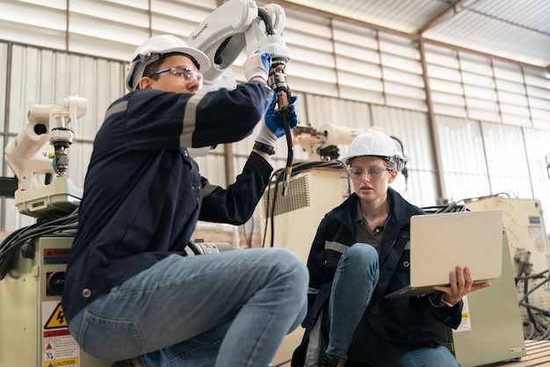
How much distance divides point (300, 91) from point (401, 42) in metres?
2.17

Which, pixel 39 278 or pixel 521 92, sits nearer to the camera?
pixel 39 278

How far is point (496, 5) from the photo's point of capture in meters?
7.12

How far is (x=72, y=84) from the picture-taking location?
4863 millimetres

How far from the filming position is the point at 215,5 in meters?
5.81

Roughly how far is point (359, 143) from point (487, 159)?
6.41m

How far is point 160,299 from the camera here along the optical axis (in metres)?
1.08

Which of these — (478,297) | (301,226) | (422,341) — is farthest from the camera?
(301,226)

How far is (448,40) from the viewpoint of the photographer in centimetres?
784

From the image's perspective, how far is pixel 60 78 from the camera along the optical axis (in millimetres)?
4824

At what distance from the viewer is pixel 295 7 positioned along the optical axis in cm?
623

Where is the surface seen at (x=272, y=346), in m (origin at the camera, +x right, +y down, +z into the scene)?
(0.00, 0.35, 1.08)

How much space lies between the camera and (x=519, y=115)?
8.42m

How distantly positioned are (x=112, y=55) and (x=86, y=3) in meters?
0.55

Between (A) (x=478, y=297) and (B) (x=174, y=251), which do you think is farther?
(A) (x=478, y=297)

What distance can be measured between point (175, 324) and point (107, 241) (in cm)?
24

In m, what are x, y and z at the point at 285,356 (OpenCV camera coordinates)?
(0.06, 0.95, 2.76)

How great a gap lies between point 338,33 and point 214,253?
608 centimetres

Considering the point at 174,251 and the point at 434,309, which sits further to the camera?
the point at 434,309

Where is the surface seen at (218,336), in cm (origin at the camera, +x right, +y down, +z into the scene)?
(-15, 40, 131)

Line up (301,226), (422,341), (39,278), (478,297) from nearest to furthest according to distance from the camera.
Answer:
(39,278) → (422,341) → (478,297) → (301,226)

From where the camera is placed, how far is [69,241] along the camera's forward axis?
4.69 ft

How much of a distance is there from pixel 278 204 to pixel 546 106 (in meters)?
7.69
